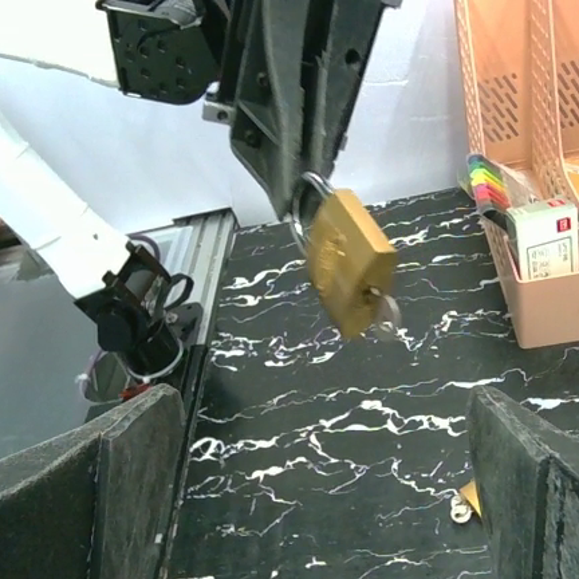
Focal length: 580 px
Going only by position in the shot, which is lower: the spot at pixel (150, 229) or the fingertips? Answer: the fingertips
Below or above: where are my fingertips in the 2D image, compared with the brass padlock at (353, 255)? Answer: below
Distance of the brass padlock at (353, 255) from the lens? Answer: 21.8 cm
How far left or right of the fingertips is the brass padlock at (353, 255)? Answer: 0.9 cm right
